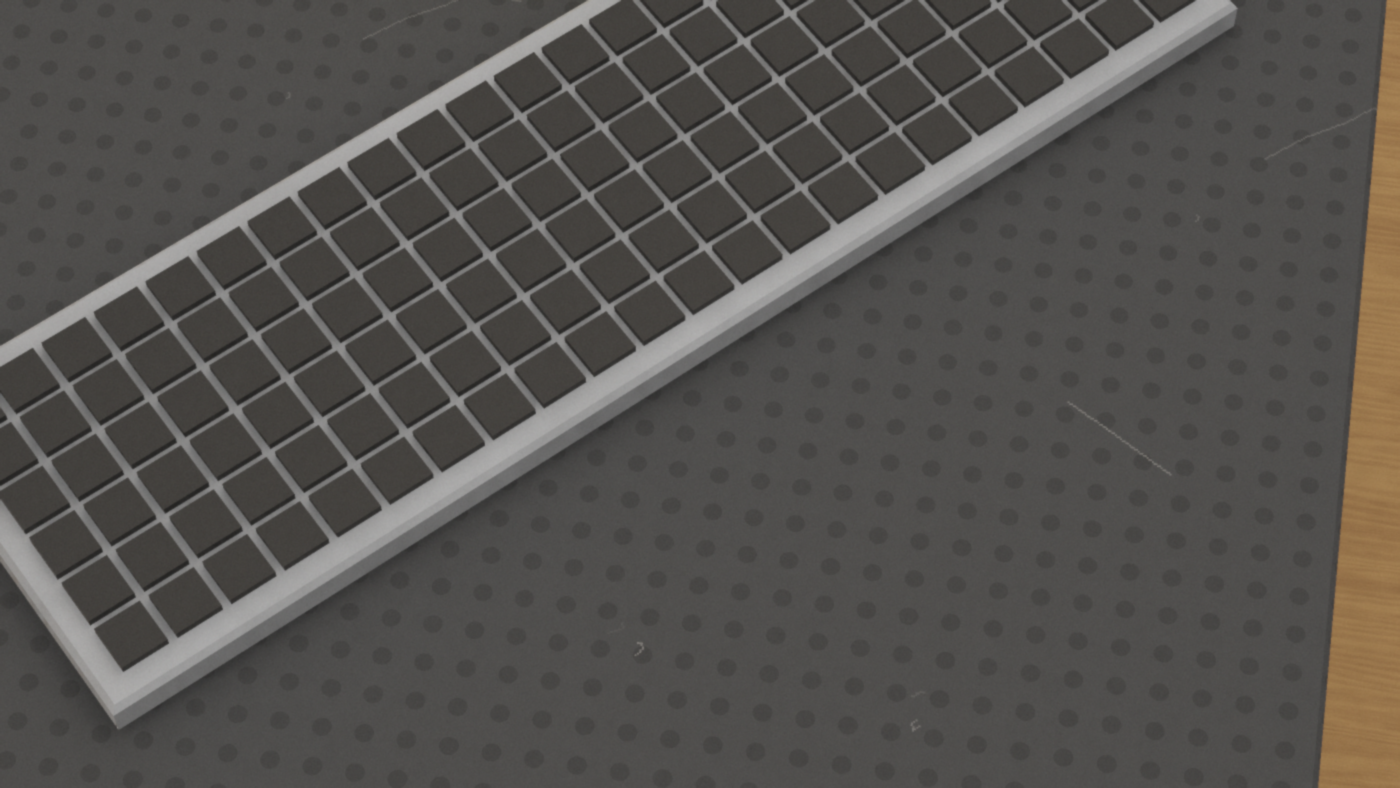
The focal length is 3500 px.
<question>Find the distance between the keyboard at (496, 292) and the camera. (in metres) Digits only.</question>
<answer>1.102</answer>
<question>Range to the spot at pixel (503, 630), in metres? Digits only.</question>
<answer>1.062</answer>
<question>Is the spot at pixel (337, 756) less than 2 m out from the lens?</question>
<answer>Yes</answer>
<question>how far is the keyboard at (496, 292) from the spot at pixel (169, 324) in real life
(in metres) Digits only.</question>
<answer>0.103</answer>
